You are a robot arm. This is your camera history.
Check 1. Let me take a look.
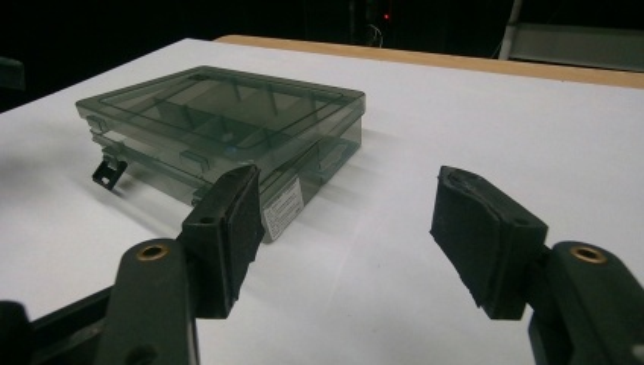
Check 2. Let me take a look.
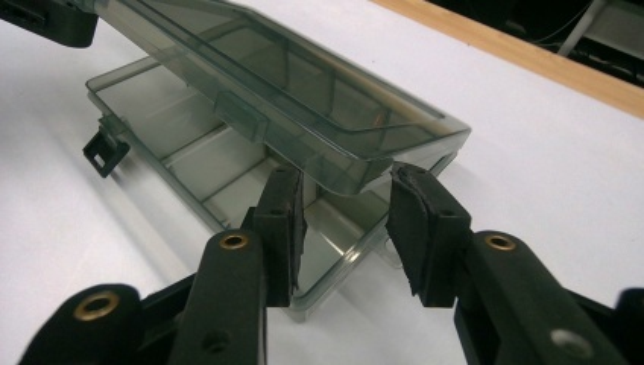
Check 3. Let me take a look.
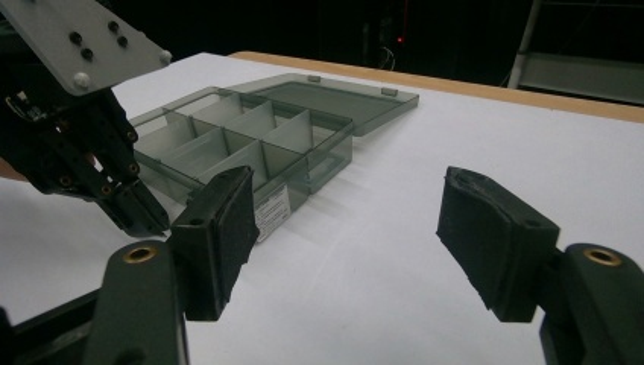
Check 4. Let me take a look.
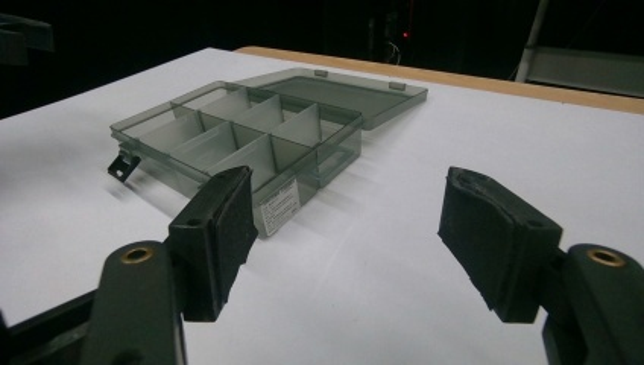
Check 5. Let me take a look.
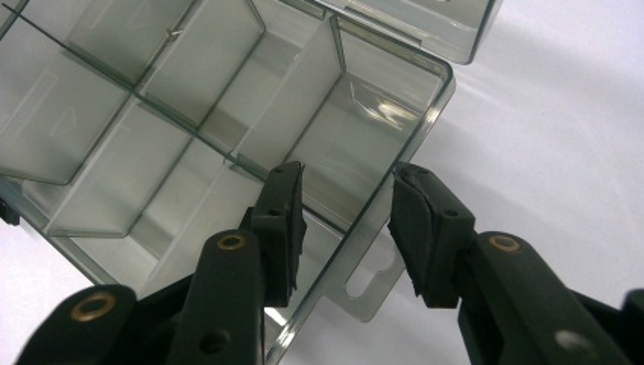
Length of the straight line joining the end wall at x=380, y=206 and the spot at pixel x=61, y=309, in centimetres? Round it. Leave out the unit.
7

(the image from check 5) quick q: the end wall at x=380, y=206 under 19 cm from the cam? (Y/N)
Y

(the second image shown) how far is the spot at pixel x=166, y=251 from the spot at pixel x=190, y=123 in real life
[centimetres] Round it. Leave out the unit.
9

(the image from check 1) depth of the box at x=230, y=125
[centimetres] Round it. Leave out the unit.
27

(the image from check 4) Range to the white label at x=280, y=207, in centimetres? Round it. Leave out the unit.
22

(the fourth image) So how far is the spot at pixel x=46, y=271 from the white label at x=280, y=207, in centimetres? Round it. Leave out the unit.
16

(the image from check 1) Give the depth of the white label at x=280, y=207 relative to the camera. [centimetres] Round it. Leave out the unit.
21

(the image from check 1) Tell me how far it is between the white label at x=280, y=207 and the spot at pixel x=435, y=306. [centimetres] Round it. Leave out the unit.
10

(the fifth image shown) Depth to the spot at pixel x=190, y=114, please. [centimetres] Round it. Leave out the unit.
16

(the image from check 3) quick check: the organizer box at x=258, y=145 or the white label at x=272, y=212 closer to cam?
white label

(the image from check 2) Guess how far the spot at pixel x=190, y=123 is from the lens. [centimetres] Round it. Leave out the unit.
22

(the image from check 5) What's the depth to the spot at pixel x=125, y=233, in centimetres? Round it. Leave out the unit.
16

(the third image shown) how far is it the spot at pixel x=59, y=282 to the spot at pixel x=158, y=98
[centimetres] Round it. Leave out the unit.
33

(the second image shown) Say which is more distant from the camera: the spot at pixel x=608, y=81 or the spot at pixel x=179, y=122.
spot at pixel x=608, y=81

